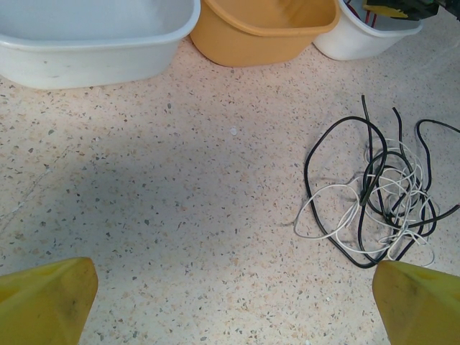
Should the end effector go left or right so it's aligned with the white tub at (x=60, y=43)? Left
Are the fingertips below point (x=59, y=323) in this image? No
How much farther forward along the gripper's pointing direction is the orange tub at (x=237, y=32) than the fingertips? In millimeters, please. Roughly 195mm
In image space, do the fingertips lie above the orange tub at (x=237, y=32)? No
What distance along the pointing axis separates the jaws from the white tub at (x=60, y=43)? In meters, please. Roughly 0.108m
